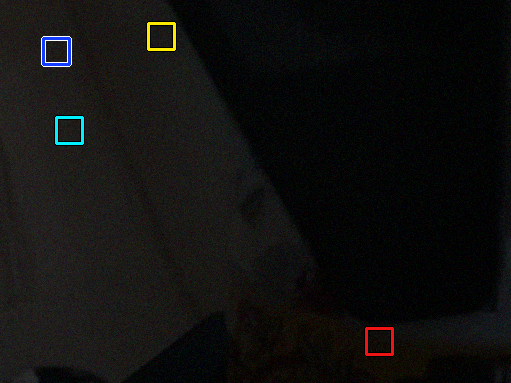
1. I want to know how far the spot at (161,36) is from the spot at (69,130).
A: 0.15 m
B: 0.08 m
B
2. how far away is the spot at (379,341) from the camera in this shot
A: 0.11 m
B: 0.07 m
B
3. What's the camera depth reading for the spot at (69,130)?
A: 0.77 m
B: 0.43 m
B
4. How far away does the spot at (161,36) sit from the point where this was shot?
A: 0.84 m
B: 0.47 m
B
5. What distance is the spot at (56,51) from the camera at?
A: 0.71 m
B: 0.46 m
B
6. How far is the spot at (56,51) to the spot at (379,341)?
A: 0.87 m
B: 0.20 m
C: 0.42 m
C
